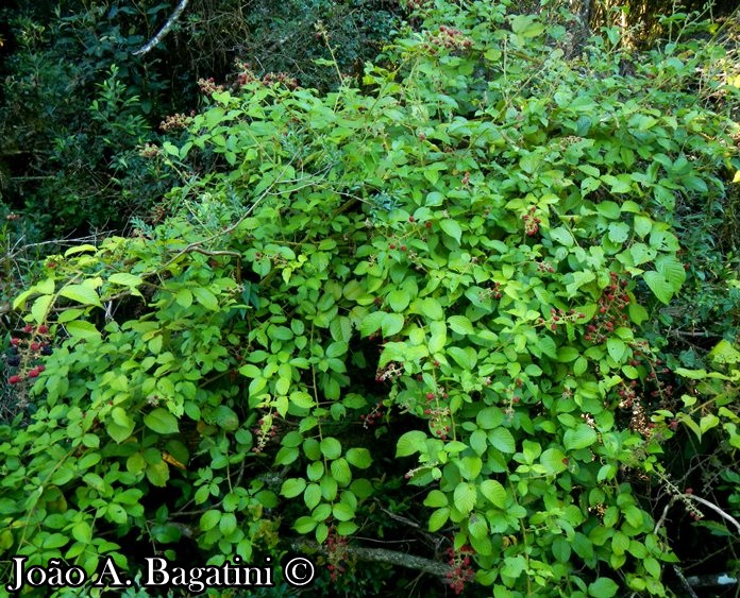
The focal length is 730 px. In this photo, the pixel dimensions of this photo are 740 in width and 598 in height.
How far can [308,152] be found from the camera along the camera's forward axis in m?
2.72

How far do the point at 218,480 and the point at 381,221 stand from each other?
1.04 m

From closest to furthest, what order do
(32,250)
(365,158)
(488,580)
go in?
(488,580) → (365,158) → (32,250)

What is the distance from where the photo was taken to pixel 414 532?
9.60 feet

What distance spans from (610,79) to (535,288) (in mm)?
932

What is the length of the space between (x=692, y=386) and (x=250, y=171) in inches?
72.8

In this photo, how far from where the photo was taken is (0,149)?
464 centimetres

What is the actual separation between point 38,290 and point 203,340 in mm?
603

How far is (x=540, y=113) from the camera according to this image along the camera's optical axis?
250 centimetres

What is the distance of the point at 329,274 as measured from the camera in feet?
8.59

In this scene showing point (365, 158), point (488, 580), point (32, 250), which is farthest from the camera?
point (32, 250)

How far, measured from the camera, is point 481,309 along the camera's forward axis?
2314 mm

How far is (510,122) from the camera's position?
2518 millimetres

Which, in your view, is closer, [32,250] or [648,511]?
[648,511]

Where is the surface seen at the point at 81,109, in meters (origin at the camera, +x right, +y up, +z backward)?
(-1.86, 1.22, -4.70)

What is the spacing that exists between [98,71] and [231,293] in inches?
122

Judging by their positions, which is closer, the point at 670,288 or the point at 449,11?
the point at 670,288

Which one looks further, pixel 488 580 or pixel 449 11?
pixel 449 11

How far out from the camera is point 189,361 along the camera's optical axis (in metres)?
2.42

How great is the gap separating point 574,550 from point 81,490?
1.60 metres

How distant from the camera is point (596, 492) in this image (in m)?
2.30

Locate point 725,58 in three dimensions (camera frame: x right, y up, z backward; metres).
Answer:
(1.43, 0.96, -2.92)

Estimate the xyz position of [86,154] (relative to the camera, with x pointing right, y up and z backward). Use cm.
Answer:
(-181, 92, -464)
